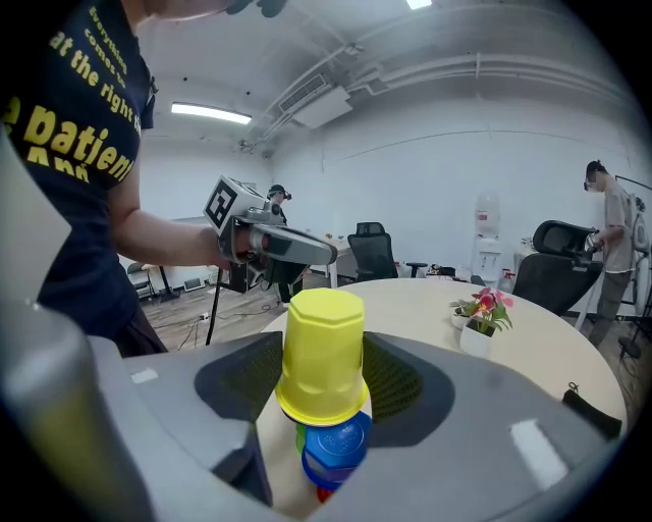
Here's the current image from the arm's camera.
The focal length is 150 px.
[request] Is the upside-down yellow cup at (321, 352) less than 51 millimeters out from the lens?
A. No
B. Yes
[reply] A.
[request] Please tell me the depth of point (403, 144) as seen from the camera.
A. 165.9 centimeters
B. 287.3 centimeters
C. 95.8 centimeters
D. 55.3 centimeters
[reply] A.
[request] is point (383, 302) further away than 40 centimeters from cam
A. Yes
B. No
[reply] A.
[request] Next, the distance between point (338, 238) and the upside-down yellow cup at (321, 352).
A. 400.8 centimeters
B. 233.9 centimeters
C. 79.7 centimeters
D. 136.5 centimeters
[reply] B.
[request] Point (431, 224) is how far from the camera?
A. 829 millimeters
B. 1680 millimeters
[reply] B.
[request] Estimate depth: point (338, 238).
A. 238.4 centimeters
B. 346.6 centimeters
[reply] A.
